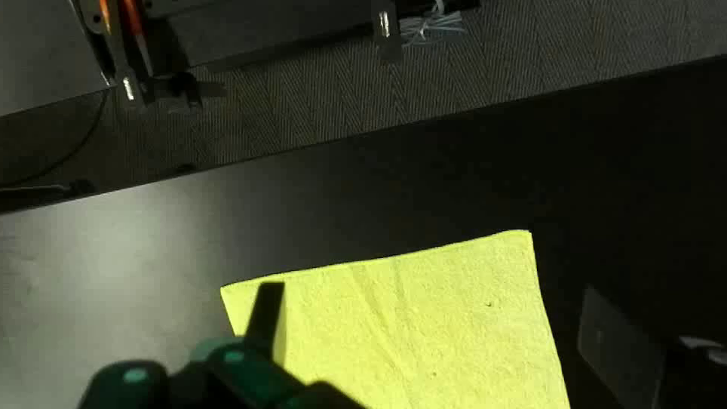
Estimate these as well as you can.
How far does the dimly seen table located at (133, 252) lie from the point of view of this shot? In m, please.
I'd say 0.657 metres.
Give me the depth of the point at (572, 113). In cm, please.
It's about 57.5 centimetres away.
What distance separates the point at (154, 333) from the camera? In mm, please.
The depth is 685 millimetres.
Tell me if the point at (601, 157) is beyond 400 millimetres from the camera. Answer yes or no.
Yes
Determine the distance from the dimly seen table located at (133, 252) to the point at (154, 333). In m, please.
They're about 0.110 metres apart.
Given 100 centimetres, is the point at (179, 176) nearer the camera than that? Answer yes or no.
Yes
